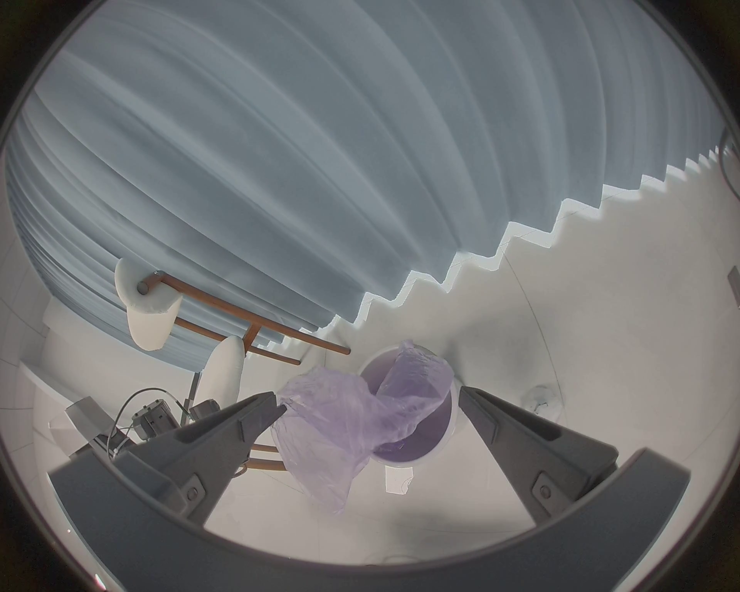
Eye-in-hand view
Query: Identify the one closer to the camera: the spot at pixel [369, 197] or the spot at pixel [355, 137].
Result: The spot at pixel [355, 137].
Query: depth of the spot at pixel [422, 288]
Result: About 687 millimeters.
Query: Which of the spot at pixel [468, 170] or the spot at pixel [245, 192] is the shorter distance from the camera?
Result: The spot at pixel [468, 170].
